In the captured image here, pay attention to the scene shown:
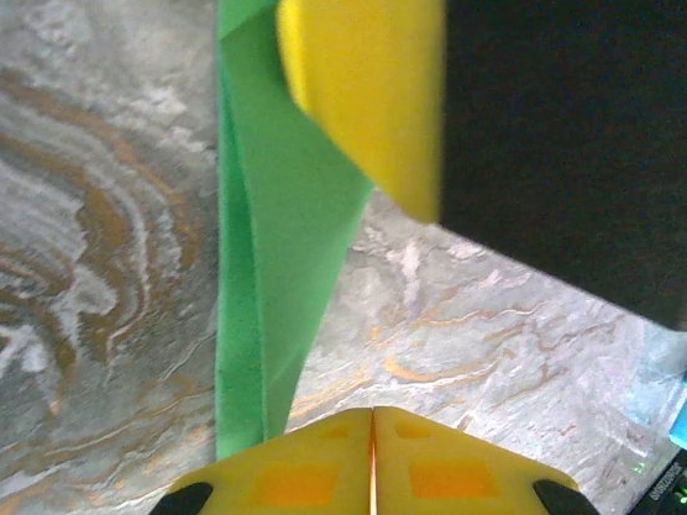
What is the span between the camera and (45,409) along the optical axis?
7.8 cm

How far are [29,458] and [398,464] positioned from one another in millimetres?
58

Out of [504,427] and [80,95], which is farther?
[504,427]

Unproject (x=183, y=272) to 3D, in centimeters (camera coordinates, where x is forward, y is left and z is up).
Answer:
(8.4, 2.7, -0.3)

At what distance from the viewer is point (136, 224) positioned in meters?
0.077

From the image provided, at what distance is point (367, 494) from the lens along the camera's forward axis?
6.2cm

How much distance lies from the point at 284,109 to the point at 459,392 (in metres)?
0.103

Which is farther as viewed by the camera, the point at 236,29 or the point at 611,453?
the point at 611,453

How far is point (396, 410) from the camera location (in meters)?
0.086

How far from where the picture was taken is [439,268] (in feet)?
0.405

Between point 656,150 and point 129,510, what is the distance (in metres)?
0.102

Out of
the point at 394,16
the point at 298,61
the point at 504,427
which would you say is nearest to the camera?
the point at 394,16

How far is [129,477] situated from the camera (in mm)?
90

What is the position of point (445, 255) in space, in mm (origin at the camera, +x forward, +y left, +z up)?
(123, -26, 1)

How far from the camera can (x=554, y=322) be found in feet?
0.563

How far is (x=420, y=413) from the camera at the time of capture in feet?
0.455

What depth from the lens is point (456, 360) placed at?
141 mm

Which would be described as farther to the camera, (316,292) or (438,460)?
(316,292)

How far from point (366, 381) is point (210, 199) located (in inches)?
2.45

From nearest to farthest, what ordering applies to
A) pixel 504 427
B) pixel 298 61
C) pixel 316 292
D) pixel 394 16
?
1. pixel 394 16
2. pixel 298 61
3. pixel 316 292
4. pixel 504 427

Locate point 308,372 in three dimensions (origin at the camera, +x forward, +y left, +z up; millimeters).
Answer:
(108, 8, -25)

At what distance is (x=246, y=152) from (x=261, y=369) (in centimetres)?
4.4

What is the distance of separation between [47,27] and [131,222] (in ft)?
0.092
